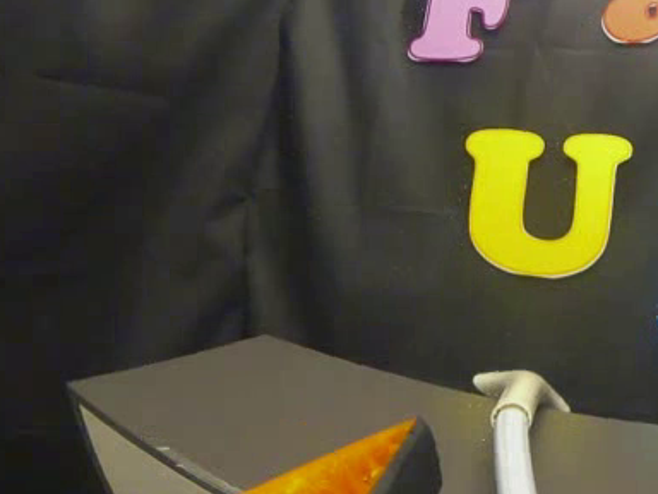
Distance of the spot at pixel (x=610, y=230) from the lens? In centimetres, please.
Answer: 88.6
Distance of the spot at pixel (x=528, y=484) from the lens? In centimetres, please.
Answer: 31.1
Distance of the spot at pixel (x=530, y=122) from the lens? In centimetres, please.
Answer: 96.4
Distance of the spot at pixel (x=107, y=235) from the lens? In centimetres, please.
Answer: 101.6
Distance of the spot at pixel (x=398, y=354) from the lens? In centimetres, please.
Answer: 108.9
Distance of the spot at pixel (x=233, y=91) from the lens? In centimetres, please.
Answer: 117.4
